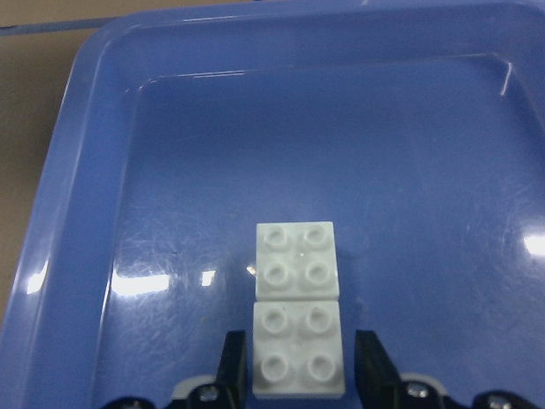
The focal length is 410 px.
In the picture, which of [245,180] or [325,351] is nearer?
[325,351]

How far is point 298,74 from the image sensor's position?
9.46 inches

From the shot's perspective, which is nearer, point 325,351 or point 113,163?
point 325,351

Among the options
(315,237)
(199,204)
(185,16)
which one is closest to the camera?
(315,237)

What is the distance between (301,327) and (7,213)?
160mm

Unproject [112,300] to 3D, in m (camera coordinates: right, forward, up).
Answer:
(-0.069, 0.178, -0.042)

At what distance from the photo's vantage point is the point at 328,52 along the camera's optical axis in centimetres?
23.7

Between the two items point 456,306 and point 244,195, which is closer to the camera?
point 456,306

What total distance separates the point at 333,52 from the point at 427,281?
0.140 m

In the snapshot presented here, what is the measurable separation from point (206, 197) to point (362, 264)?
3.18 inches

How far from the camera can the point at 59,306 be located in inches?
6.17

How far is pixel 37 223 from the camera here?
0.542 ft

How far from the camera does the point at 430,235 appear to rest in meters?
0.184

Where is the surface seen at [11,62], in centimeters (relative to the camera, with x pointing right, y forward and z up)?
(-16.9, 26.5, 9.2)

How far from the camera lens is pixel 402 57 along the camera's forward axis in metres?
0.240

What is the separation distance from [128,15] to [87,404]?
0.195 m

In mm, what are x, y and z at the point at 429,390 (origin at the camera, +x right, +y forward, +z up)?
(43, 112, -51)

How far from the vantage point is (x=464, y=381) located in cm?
15.3

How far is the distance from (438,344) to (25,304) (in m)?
0.157

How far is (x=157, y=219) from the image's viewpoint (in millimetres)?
197

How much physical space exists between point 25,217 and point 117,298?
0.071 metres

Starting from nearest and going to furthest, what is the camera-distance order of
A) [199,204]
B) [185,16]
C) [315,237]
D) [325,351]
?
[325,351], [315,237], [199,204], [185,16]

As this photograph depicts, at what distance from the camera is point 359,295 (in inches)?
6.80
